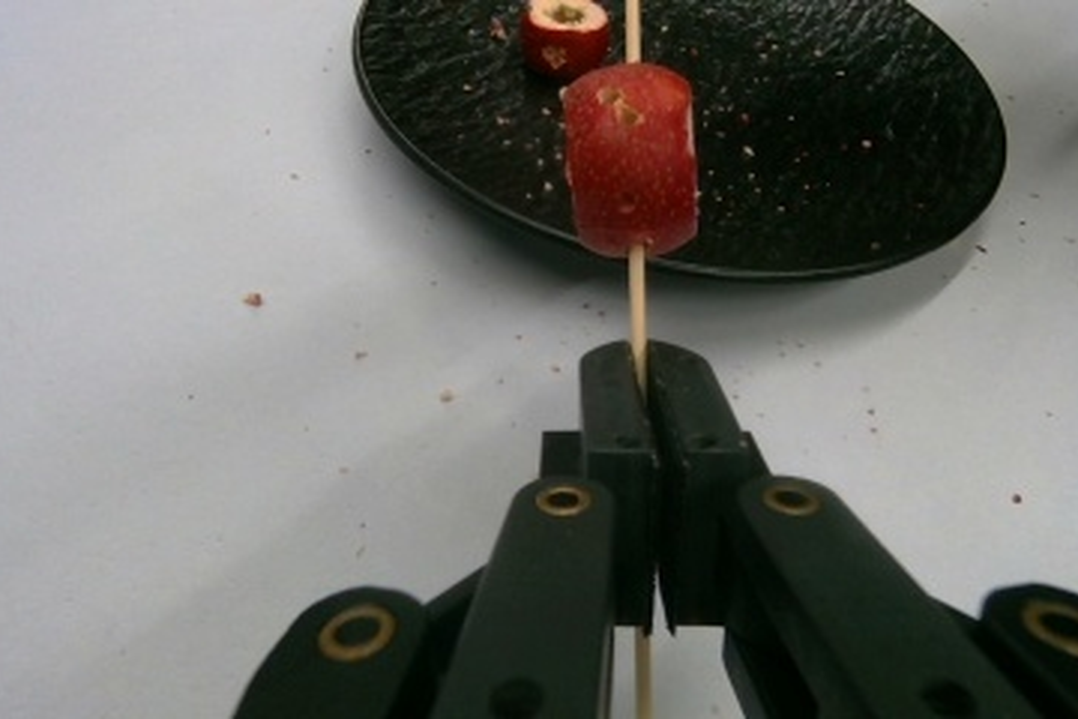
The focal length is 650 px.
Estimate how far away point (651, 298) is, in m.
0.176
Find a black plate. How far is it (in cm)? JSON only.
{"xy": [851, 127], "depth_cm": 21.4}
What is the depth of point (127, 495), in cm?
13.0
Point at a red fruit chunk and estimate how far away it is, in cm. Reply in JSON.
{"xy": [627, 103], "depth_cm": 8.3}
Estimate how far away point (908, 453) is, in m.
0.154
